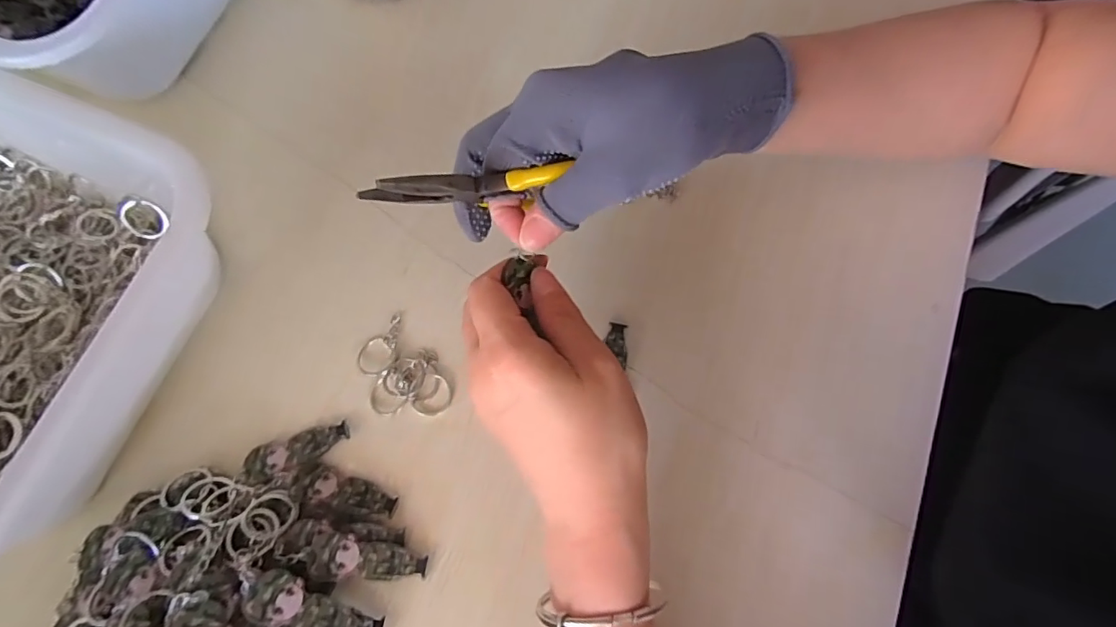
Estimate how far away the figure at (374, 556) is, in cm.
26.8
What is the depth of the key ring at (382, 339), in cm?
30.9
